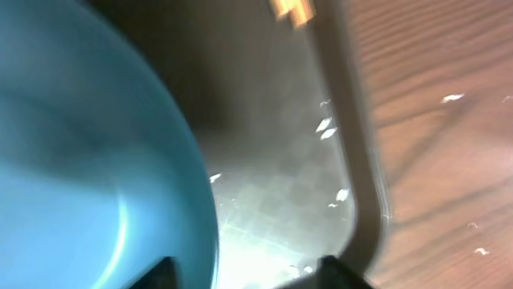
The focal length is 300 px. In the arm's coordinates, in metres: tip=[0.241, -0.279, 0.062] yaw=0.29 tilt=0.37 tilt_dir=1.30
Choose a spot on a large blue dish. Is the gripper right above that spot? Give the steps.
Large blue dish: at (81, 197)
Spot straight below the gripper: (218, 212)
Error right in the picture ≈ -0.064 m
Error up in the picture ≈ 0.013 m
Picture right, in the arm's axes = (cos(yaw), sin(yaw)) = (cos(0.29), sin(0.29)) = (0.958, 0.286)
Picture up, in the arm's axes = (-sin(yaw), cos(yaw)) = (-0.286, 0.958)
Move = error right * picture right + error up * picture up = -0.064 * (0.958, 0.286) + 0.013 * (-0.286, 0.958) = (-0.065, -0.006) m
Target = tip + move = (0.241, -0.279) + (-0.065, -0.006) = (0.176, -0.285) m
Distance to move = sqrt((-0.065)^2 + (-0.006)^2) = 0.065 m
Lined up (within 0.02 m)? 0.065 >= 0.02, so no
